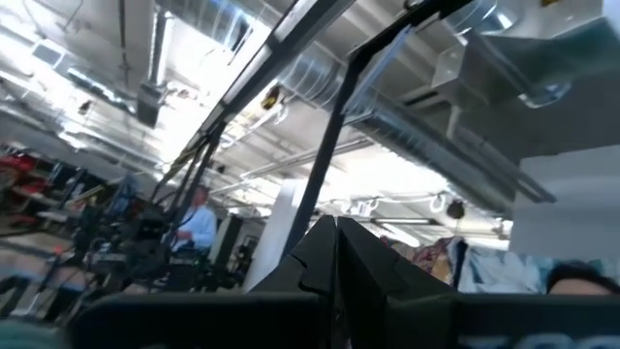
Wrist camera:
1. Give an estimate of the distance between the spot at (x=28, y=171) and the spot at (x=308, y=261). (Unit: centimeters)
616.7 centimeters
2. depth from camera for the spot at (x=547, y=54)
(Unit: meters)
1.799 meters
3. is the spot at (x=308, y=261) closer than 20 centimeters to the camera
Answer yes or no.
Yes
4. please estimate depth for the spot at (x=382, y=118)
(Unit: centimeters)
304.7 centimeters
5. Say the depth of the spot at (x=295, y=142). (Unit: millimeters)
4791 millimeters
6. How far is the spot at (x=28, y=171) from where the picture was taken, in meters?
4.593 meters
